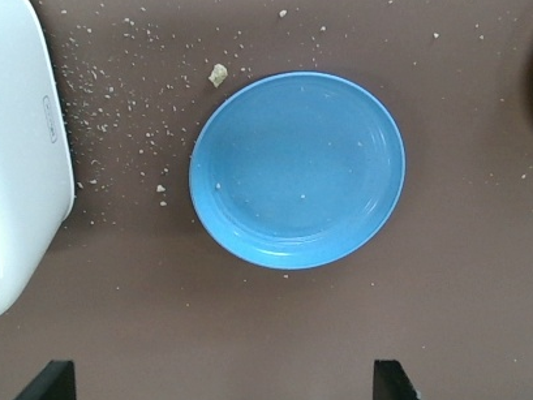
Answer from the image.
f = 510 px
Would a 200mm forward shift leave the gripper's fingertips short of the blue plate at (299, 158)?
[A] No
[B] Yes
[B]

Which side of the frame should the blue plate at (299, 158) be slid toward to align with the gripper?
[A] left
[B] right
[A]

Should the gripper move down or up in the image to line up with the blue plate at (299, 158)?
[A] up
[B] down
[A]

